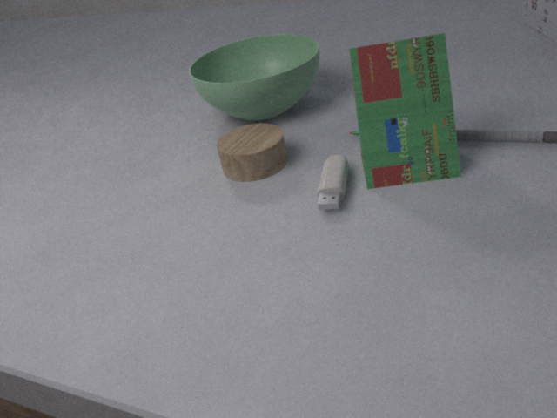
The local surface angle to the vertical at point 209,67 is 13°.
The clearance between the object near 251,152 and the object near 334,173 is 3.1cm.
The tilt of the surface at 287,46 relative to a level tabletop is 78°.
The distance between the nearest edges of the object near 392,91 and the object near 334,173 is 0.9cm.
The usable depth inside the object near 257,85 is 3.7cm.
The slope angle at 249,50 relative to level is 78°.
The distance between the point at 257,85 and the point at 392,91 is 11.2cm.
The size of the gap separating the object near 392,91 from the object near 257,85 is 7.6cm.
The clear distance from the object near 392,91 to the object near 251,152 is 5.1cm.
